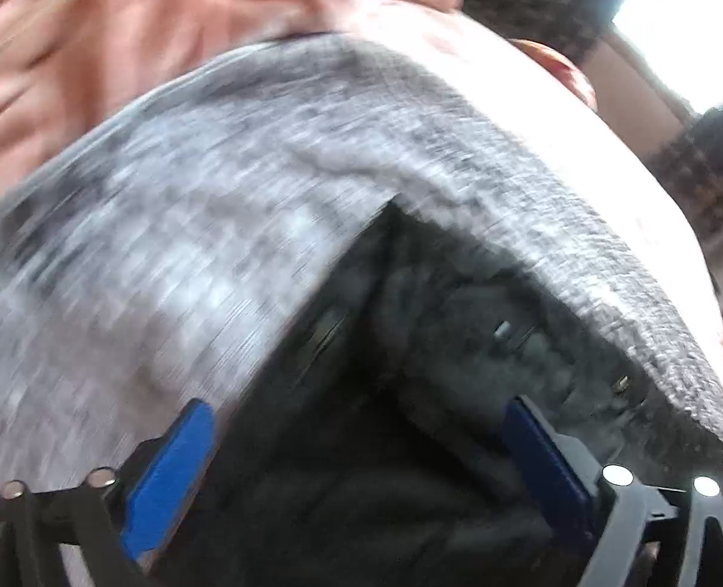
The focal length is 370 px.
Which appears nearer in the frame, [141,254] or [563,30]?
[141,254]

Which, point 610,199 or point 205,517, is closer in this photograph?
point 205,517

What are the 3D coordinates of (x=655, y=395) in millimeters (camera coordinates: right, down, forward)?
(410, 142, 374)

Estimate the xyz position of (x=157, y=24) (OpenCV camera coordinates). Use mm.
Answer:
(-143, -190, 175)

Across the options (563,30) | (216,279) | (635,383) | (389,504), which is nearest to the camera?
(389,504)

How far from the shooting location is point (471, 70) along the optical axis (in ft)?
2.151

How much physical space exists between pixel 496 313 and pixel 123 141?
332 millimetres

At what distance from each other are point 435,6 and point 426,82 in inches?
28.70

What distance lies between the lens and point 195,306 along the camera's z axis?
0.209m

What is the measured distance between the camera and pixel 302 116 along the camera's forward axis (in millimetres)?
333

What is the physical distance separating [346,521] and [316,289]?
152 mm

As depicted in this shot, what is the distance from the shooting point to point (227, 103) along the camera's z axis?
300 millimetres

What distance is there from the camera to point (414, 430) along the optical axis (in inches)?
9.09

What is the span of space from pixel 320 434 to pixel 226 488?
0.226 ft

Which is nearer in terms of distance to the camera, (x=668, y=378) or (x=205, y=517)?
(x=205, y=517)

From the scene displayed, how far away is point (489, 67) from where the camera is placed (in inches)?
28.71

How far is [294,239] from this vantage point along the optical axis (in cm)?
26.4

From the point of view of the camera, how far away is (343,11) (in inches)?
13.15

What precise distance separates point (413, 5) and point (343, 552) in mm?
1179

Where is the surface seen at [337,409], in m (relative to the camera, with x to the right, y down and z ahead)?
(-0.015, 0.072, 0.220)

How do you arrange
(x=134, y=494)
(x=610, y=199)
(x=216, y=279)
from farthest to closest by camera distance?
(x=610, y=199) > (x=216, y=279) > (x=134, y=494)

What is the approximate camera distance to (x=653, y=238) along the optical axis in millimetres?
702

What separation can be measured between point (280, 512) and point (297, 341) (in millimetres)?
108
